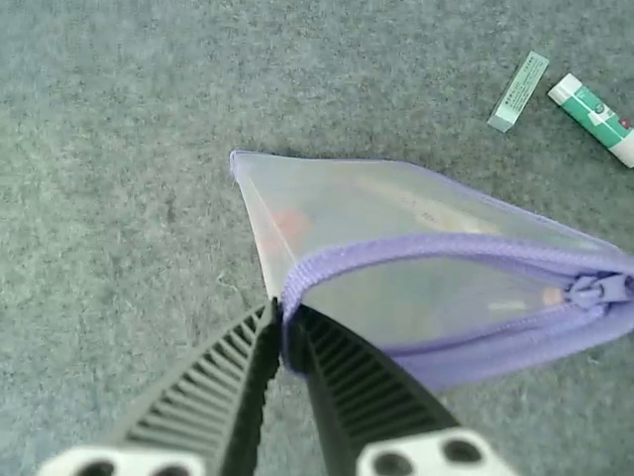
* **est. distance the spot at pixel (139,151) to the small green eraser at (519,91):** 283mm
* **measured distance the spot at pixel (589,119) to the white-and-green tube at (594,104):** 11mm
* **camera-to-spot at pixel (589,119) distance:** 330mm
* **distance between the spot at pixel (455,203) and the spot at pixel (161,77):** 232mm
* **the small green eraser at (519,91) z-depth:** 333mm
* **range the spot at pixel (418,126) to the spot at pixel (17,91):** 298mm
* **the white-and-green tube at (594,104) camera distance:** 328mm
